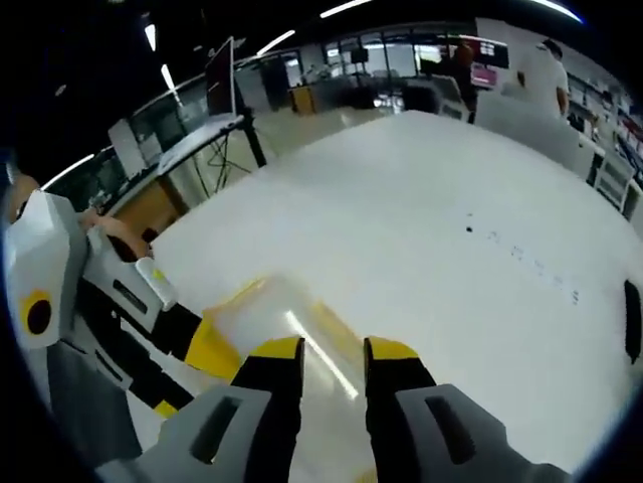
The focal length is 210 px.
1. Next, the distance between the surface at <497, 254> and the surface at <309, 72>. (in cm)
506.6
2. Which is the more distant of the surface at <345, 373> and the surface at <378, 105>?
surface at <378, 105>
3. Depth reading at the surface at <309, 72> (cm)?
353.7
4. How far off is the surface at <402, 302> from whoever took this picture (cm)?
21.0
5. Is the surface at <373, 238> nearer the camera than the surface at <195, 192> is?
yes
6. Now find how far the surface at <402, 302> is from the surface at <378, 105>. (in cm)
488.2
